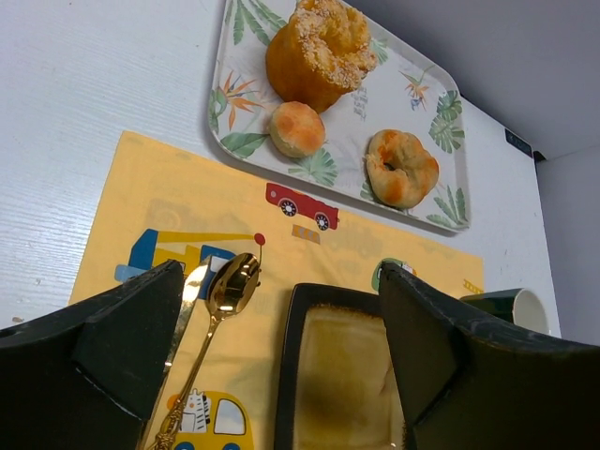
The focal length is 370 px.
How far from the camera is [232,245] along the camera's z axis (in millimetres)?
374

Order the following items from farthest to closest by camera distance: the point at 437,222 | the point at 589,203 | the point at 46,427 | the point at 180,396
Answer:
the point at 589,203 > the point at 437,222 > the point at 180,396 > the point at 46,427

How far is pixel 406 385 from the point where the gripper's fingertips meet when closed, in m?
0.06

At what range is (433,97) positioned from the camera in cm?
63.9

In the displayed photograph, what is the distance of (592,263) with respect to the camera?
29.15 inches

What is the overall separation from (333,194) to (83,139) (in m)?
0.28

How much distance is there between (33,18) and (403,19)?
1.693ft

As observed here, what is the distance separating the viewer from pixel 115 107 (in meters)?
0.34

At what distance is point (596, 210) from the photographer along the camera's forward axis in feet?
2.49

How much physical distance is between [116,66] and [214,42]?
4.70 inches

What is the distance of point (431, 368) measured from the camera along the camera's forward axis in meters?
0.09

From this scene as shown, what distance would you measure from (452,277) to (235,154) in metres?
0.38

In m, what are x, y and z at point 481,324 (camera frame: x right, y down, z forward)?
(0.043, 0.022, 0.083)

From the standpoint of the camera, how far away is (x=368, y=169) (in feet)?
1.61

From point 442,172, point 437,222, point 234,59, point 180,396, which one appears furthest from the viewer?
point 442,172

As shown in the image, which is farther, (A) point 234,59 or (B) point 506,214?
(B) point 506,214

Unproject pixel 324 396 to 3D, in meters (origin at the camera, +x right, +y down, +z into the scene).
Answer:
(0.033, 0.175, 0.383)

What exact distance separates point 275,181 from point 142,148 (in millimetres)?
145

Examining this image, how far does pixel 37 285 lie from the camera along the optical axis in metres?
0.28

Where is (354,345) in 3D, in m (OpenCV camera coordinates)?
(0.071, 0.133, 0.419)

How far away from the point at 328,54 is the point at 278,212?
17.7 cm

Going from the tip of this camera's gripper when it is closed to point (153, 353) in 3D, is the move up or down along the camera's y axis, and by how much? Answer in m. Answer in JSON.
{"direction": "down", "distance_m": 0.023}

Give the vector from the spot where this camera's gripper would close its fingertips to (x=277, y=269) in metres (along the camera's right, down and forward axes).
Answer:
(-0.011, 0.027, 0.245)

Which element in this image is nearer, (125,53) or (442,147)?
(125,53)

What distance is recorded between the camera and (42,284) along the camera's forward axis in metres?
0.28

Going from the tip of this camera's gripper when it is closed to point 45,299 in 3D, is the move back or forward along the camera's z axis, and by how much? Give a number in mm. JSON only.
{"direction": "forward", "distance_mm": 130}

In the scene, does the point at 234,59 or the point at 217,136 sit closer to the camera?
the point at 217,136
